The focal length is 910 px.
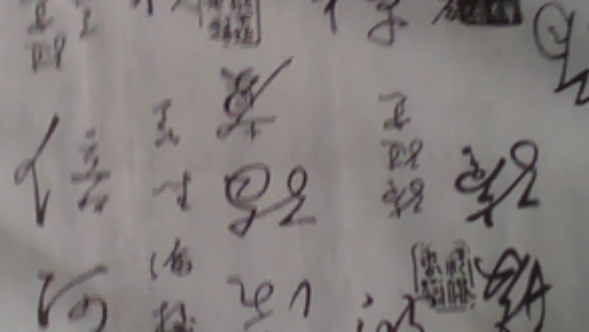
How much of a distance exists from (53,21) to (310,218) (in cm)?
15.2

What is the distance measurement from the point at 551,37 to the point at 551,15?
0.011 metres

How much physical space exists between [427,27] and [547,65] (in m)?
0.059

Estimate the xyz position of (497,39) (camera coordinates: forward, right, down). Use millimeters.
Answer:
(430, 95, -59)

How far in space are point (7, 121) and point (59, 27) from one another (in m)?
0.050

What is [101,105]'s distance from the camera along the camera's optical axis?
420 mm

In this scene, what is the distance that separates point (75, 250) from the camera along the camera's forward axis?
1.372 ft

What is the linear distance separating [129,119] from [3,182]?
65 mm

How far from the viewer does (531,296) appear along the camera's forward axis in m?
0.434

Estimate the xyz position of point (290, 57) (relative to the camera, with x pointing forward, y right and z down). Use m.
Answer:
(0.424, -0.002, -0.051)

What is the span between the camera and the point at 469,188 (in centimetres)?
43.2

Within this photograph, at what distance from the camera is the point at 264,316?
1.395 ft

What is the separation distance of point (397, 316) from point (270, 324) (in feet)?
0.194

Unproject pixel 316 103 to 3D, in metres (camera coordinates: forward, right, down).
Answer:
(0.426, 0.010, -0.029)

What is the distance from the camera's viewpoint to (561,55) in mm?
432

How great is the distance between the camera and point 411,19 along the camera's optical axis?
1.395ft

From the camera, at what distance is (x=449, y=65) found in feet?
1.400

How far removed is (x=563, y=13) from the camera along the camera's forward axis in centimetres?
43.5
